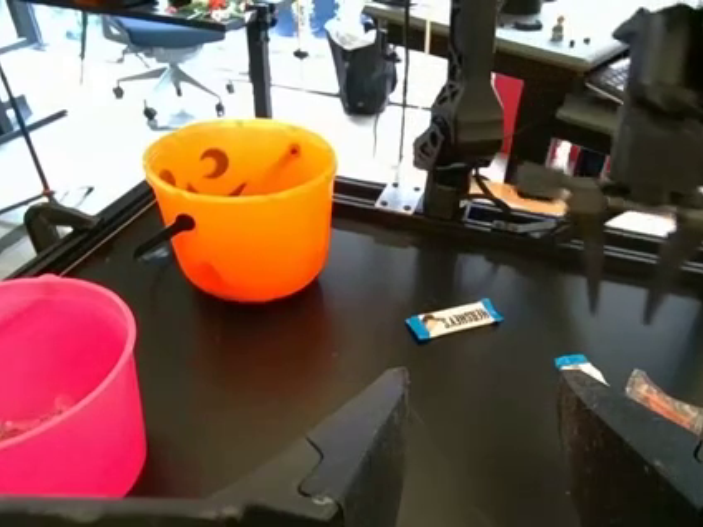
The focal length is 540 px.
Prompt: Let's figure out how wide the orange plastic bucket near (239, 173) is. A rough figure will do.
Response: Around 150 mm across.

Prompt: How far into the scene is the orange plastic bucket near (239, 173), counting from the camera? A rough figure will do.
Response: About 582 mm from the camera.

